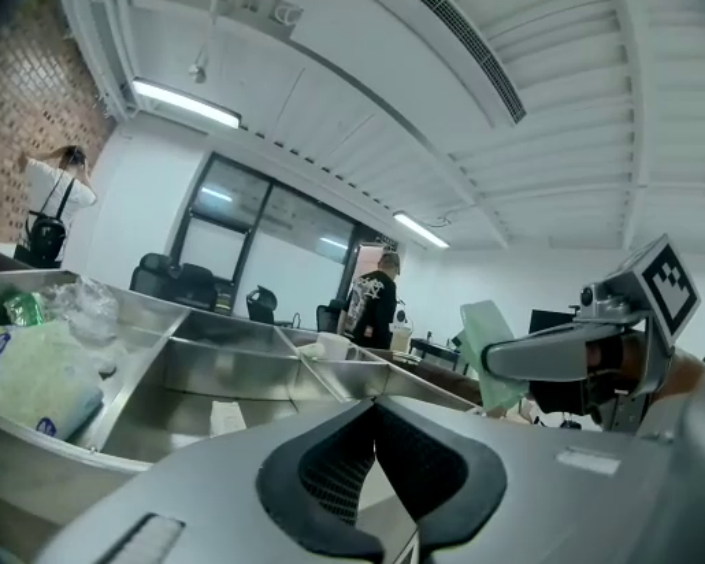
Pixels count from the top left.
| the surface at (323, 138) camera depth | 2051mm. |
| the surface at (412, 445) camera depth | 65mm. |
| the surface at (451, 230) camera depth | 3276mm. |
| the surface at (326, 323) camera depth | 2259mm. |
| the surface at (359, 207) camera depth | 3081mm. |
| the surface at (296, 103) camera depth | 1599mm. |
